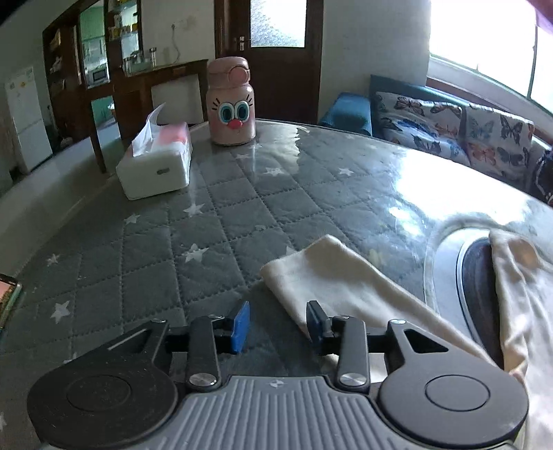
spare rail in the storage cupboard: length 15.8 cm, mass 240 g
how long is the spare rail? 15.8 cm
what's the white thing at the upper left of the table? It's a tissue box with a tissue sticking out of the top.
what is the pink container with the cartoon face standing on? The star-patterned tabletop.
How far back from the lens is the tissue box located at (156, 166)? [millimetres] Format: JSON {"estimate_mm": 267}
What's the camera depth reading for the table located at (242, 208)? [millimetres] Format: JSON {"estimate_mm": 274}
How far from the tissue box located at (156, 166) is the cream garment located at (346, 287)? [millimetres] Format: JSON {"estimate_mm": 243}
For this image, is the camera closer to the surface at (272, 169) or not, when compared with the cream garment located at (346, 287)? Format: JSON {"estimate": false}
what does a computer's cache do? It keeps frequently used data close at hand so it can be accessed faster.
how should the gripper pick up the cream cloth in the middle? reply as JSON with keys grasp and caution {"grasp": "pinch a raised fold or edge and lift slowly", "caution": "avoid dragging the table cover along with it"}
